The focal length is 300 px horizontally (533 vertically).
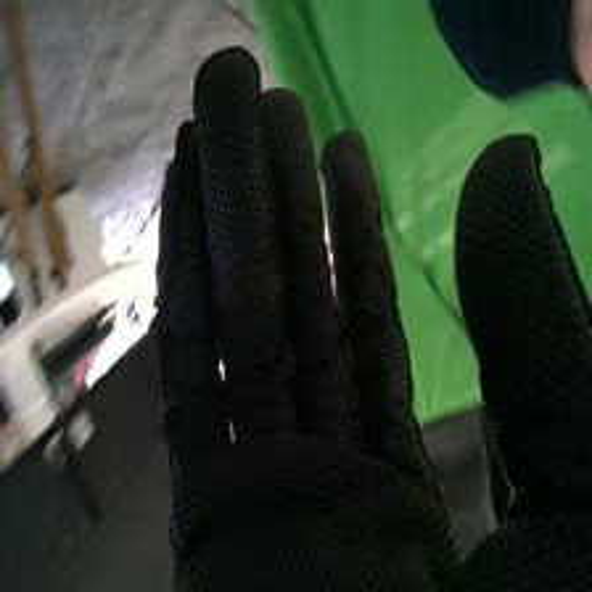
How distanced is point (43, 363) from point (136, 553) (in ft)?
0.964

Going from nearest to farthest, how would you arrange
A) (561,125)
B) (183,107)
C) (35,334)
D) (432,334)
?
(35,334) → (561,125) → (432,334) → (183,107)

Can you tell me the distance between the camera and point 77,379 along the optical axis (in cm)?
68.0

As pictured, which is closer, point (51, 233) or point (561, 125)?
point (51, 233)

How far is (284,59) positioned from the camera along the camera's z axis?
143.3 cm

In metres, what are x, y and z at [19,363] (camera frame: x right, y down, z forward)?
(-0.463, 0.065, 0.491)

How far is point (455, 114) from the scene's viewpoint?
3.747ft

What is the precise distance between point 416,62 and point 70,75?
4.833ft

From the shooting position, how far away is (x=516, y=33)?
62.1 centimetres

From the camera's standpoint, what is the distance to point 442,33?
27.86 inches

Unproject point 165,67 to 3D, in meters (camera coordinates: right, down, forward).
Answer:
(-0.755, -0.720, 1.675)

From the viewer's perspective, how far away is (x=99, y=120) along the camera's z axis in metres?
1.595

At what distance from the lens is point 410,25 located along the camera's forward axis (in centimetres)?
112.1

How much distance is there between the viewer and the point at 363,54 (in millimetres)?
1236

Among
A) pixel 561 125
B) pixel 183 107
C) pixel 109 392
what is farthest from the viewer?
pixel 183 107

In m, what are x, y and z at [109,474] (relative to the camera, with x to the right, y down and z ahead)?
(-0.410, 0.220, 0.642)

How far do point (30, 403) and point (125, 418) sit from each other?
20.0 centimetres

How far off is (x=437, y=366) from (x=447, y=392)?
8.3 centimetres

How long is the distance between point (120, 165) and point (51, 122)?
59.3 centimetres

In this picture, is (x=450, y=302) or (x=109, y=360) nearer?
(x=109, y=360)

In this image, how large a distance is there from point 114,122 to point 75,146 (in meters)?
0.210

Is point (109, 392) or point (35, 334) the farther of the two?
point (109, 392)

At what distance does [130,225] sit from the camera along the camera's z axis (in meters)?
2.784
